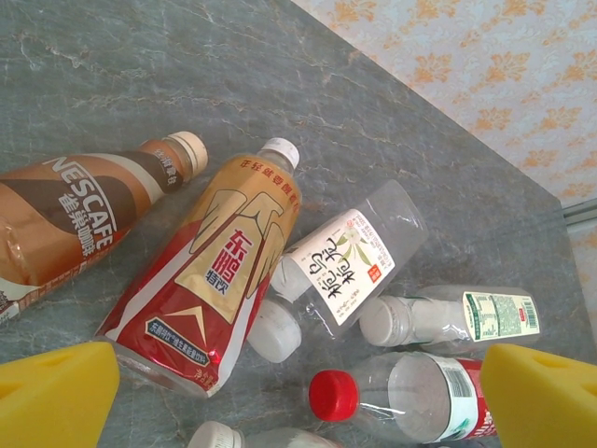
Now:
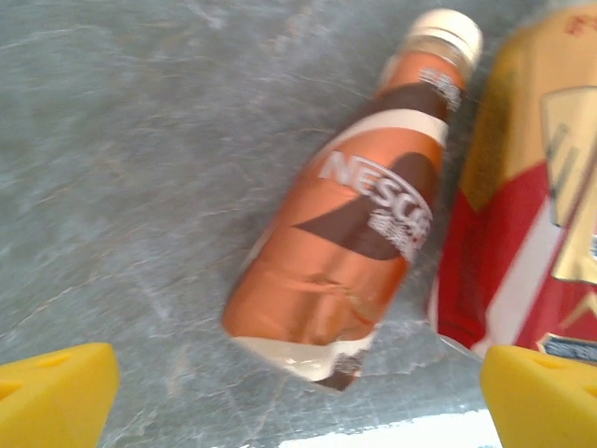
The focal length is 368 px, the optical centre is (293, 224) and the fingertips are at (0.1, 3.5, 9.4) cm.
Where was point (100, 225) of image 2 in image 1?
out of view
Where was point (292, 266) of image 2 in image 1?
out of view
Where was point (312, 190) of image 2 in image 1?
[30, 168]
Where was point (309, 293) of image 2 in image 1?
out of view
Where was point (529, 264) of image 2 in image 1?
[166, 271]
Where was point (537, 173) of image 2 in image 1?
[195, 225]
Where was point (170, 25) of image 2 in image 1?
out of view
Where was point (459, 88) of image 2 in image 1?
[178, 173]
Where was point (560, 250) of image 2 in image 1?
[186, 266]
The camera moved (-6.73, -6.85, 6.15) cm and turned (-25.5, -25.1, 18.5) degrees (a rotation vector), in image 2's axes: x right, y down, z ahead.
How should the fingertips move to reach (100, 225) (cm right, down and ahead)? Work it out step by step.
Same point in image 1: out of view, so can't triangulate
Depth ≈ 17.1 cm
Right of the camera = (x − centre x) × depth ÷ focal length = (100 − 293) × 17.1 ÷ 368 = -9.0 cm
Down from the camera = (y − centre y) × depth ÷ focal length = (225 − 224) × 17.1 ÷ 368 = 0.0 cm
Offset = (right, down, depth) − fingertips = (-9.0, 0.0, 17.1) − (0.1, 3.5, 9.4) = (-9.1, -3.5, 7.7) cm
If I closed now, would that point be between the fingertips? no
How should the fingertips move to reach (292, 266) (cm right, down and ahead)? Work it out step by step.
Same point in image 1: out of view, so can't triangulate
Depth ≈ 12.0 cm
Right of the camera = (x − centre x) × depth ÷ focal length = (292 − 293) × 12.0 ÷ 368 = 0.0 cm
Down from the camera = (y − centre y) × depth ÷ focal length = (266 − 224) × 12.0 ÷ 368 = 1.4 cm
Offset = (right, down, depth) − fingertips = (0.0, 1.4, 12.0) − (0.1, 3.5, 9.4) = (-0.1, -2.1, 2.6) cm
If I closed now, would that point be between the fingertips? no
